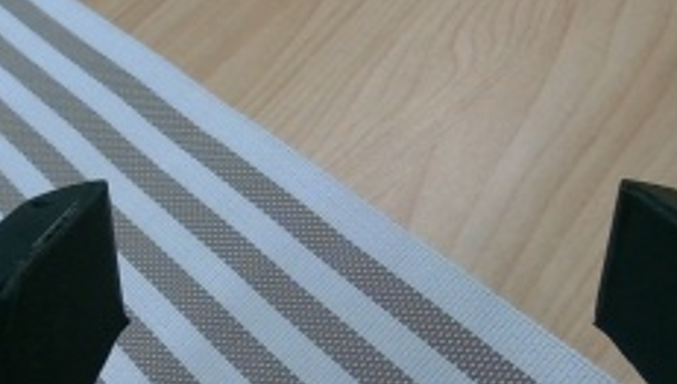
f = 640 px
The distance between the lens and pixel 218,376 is 197 mm.
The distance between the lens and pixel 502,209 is 213 mm.
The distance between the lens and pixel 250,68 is 267 mm.
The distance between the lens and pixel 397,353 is 192 mm.
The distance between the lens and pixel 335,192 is 226 mm.
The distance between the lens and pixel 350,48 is 263 mm.
